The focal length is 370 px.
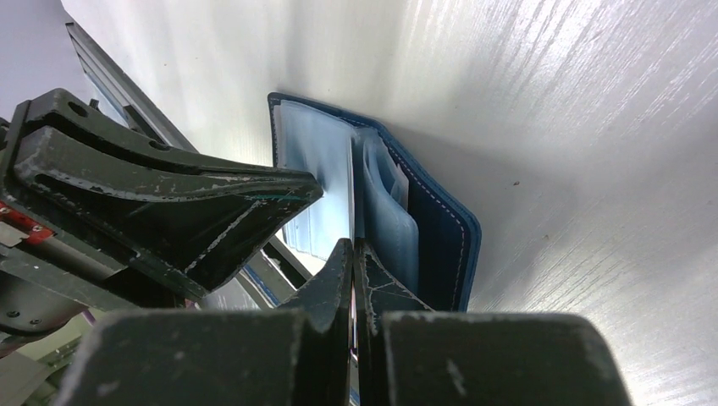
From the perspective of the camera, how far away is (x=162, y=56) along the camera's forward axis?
31.2 centimetres

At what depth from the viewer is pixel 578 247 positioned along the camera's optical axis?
117mm

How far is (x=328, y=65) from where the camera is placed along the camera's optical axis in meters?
0.16

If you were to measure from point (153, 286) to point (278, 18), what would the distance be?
0.14m

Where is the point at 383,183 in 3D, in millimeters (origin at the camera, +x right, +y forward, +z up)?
(11, 152, 9)

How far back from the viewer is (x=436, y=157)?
0.14 meters

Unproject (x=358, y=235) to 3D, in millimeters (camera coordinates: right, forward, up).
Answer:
(1, 152, -13)

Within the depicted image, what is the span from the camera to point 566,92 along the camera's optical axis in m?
0.10

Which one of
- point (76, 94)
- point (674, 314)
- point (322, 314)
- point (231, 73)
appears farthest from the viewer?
point (76, 94)

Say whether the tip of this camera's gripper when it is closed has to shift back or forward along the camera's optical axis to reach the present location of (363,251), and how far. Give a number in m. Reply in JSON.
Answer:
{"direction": "back", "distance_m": 0.025}

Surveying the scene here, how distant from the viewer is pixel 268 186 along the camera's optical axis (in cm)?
17.9

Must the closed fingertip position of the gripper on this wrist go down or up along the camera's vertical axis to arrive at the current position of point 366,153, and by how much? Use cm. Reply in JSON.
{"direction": "up", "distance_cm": 3.8}

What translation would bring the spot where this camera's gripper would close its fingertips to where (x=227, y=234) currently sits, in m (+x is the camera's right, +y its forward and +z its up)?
(-0.062, 0.030, 0.002)

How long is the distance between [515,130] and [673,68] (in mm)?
40

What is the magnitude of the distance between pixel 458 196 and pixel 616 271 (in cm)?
5.6

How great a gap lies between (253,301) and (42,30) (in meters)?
0.52

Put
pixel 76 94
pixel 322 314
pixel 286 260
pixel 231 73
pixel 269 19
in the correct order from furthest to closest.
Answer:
pixel 76 94 → pixel 286 260 → pixel 231 73 → pixel 269 19 → pixel 322 314

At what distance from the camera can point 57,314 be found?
0.15 m

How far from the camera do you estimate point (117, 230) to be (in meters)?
0.14

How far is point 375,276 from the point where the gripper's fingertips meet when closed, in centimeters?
4.9

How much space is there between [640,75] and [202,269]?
7.16 inches

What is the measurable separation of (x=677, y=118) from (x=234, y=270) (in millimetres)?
181

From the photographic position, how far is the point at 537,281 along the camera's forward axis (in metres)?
0.13

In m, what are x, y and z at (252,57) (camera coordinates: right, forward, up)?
(-0.059, 0.207, 0.084)

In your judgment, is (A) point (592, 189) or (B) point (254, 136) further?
(B) point (254, 136)

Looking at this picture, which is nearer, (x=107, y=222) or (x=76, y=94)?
(x=107, y=222)

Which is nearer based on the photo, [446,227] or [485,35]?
[485,35]
